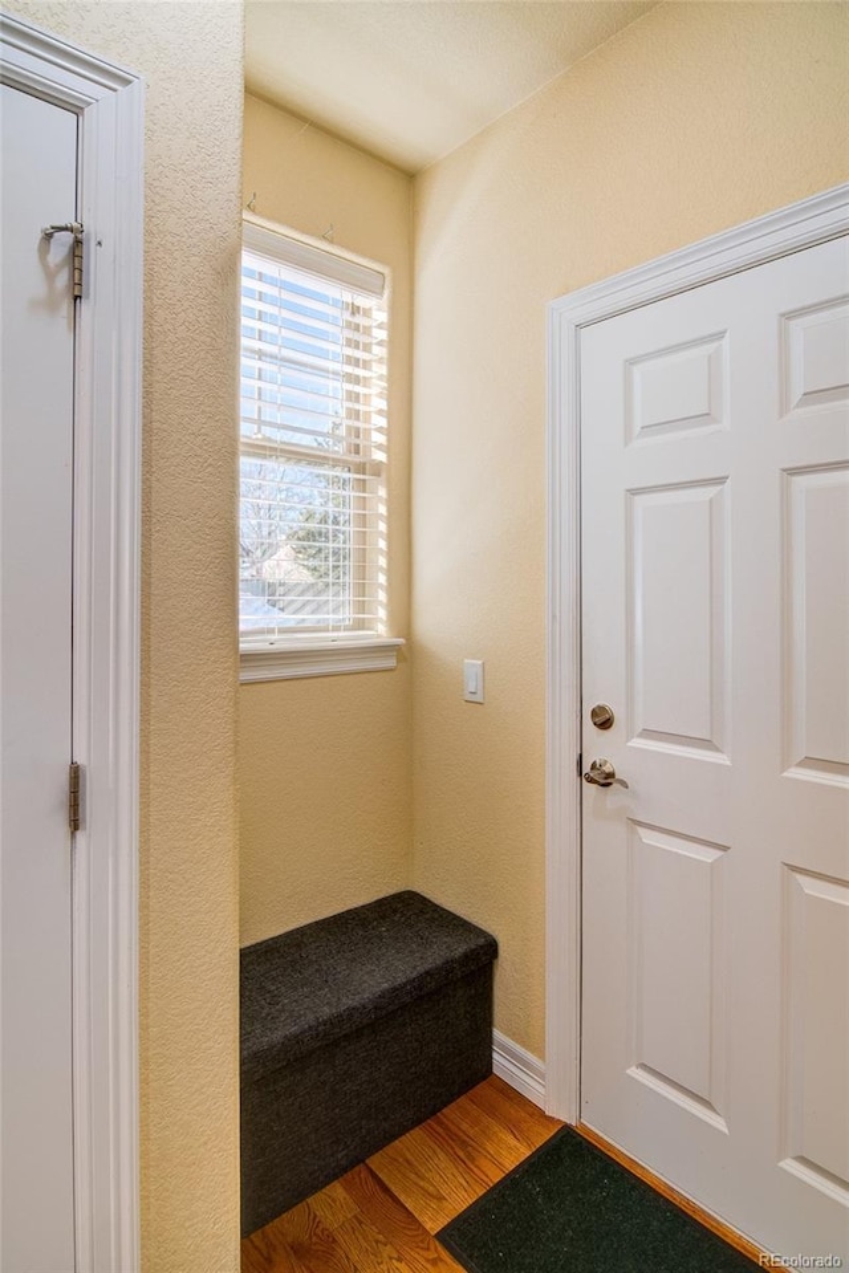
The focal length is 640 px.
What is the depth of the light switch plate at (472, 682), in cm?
196.4
